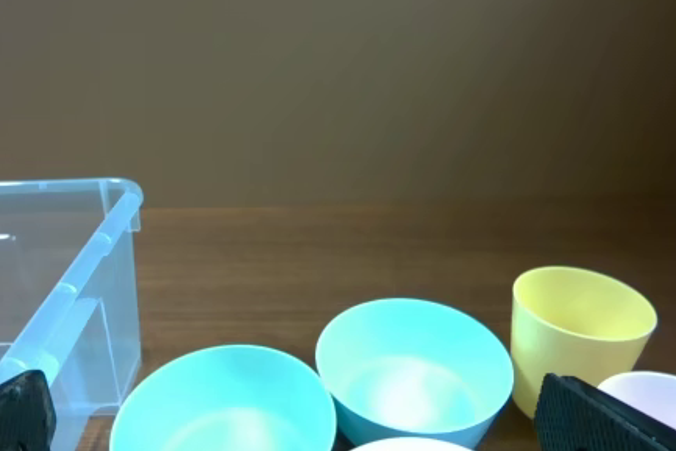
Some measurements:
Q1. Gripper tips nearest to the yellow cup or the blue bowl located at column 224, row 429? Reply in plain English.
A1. Closest is the blue bowl.

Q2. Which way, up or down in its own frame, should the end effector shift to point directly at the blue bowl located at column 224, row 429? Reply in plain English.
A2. It's down in the gripper's frame.

